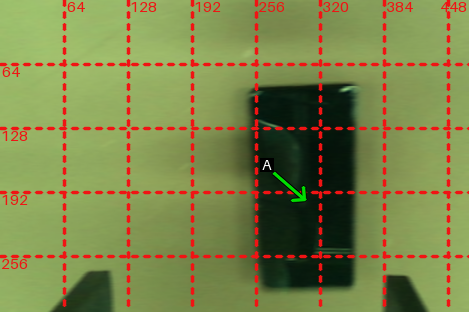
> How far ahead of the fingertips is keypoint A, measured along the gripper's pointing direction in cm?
15.6
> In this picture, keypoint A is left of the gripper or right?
right
